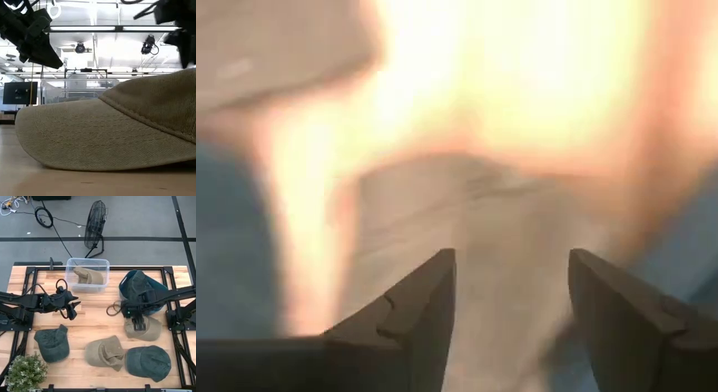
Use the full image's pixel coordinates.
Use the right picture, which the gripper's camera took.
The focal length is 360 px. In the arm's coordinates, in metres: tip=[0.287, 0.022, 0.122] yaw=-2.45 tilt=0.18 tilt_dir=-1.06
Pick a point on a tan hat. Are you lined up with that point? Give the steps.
Tan hat: pixel (484, 245)
Going straight down, the gripper lands at: (491, 194)
Offset right in the image ≈ -0.004 m
Offset up in the image ≈ -0.035 m
Image right, in the arm's axes = (cos(yaw), sin(yaw)) = (cos(-2.45), sin(-2.45)) = (-0.770, -0.638)
Image up, in the arm's axes = (-sin(yaw), cos(yaw)) = (0.638, -0.770)
Move = offset right × image right + offset up × image up = -0.004 × (-0.770, -0.638) + (-0.035) × (0.638, -0.770) = (-0.019, 0.030) m
Target = tip + move = (0.287, 0.022) + (-0.019, 0.030) = (0.268, 0.052) m
Length of the move = √((-0.019)² + 0.030²) = 0.036 m
Lined up (within 0.02 m)? 0.036 ≥ 0.02, so no
